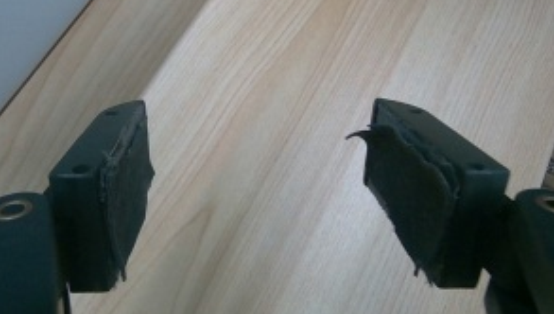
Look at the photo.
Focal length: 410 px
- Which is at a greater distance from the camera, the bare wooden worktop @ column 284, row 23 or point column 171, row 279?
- The bare wooden worktop @ column 284, row 23
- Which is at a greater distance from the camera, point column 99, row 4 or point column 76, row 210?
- Point column 99, row 4
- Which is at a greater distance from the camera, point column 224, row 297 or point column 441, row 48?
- Point column 441, row 48
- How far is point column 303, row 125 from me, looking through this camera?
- 18.4cm
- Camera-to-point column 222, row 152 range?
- 17.3cm
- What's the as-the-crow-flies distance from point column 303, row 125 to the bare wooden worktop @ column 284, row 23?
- 5.1cm
